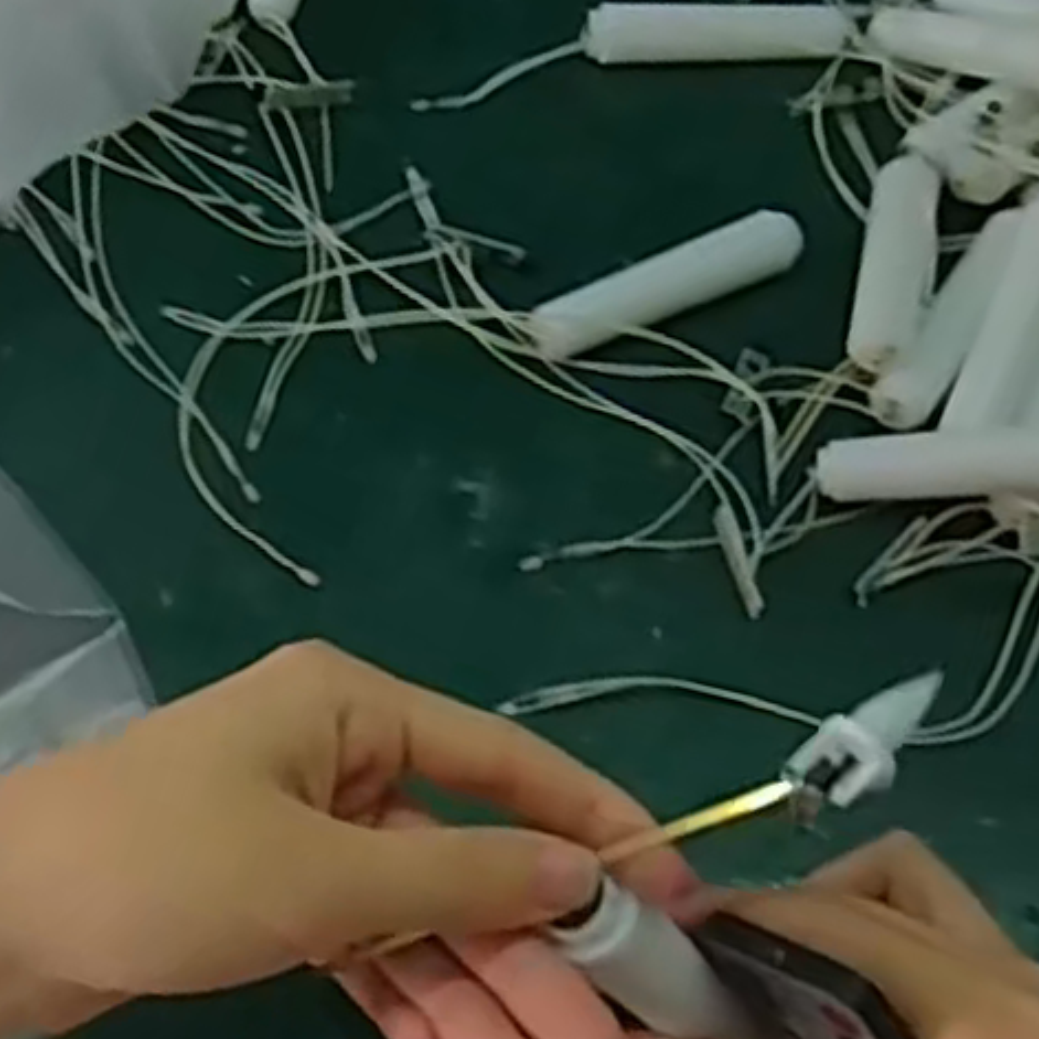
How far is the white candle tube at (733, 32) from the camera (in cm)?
49.5
